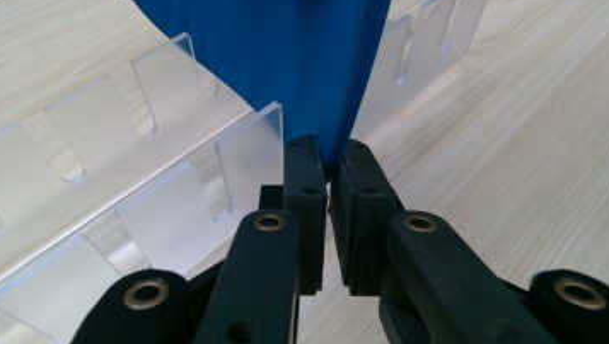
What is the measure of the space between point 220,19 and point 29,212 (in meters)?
0.13

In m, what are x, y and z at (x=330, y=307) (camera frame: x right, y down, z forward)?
(0.011, 0.060, 0.165)

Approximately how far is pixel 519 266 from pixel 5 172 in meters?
0.23

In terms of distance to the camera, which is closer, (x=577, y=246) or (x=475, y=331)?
(x=475, y=331)

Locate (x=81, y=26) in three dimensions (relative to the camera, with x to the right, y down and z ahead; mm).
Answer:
(-183, -120, 297)

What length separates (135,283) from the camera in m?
0.06

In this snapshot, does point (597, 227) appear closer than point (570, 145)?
Yes

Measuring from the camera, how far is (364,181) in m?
0.09

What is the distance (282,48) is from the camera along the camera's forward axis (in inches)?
5.32

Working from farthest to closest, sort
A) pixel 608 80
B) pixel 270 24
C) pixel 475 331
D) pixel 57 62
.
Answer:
pixel 57 62
pixel 608 80
pixel 270 24
pixel 475 331

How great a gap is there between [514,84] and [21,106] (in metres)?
0.33

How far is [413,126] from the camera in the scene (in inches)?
8.63

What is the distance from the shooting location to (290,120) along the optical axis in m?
0.14

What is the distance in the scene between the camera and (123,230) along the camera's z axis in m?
0.12

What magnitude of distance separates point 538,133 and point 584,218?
0.05m

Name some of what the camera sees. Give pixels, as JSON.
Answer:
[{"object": "clear plastic rack", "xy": [110, 212]}]

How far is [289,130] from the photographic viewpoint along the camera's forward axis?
139 millimetres

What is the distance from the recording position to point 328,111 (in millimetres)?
104
